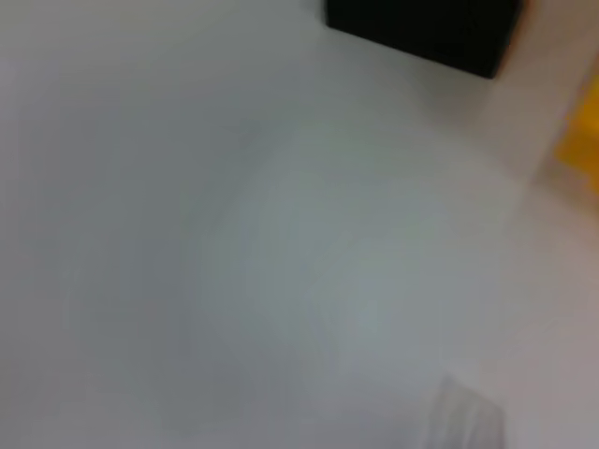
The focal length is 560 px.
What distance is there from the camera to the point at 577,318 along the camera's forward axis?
189 millimetres

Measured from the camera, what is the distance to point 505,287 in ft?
0.64

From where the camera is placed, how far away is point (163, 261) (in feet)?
0.68

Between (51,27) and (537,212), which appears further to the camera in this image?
(51,27)

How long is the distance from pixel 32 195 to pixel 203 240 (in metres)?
0.07

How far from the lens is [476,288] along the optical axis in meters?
0.19

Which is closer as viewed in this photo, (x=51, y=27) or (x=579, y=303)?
(x=579, y=303)

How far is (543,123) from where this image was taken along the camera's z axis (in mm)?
208

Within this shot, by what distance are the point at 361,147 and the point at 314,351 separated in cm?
7.6

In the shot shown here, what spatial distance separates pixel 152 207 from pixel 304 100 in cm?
7.1

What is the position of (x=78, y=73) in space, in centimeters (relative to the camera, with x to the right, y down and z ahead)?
(-9.2, -6.1, 23.1)

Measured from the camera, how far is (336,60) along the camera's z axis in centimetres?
22.2

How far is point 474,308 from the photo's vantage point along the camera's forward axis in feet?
0.63

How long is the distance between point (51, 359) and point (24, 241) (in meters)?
0.05

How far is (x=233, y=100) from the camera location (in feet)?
0.72

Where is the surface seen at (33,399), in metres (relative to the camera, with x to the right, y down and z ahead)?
(-0.094, 0.060, 0.198)

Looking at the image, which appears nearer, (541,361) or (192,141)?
(541,361)

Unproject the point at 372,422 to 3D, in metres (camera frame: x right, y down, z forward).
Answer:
(0.022, 0.064, 0.186)

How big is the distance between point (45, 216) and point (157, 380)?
0.250ft

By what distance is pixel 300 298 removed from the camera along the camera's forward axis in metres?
0.20
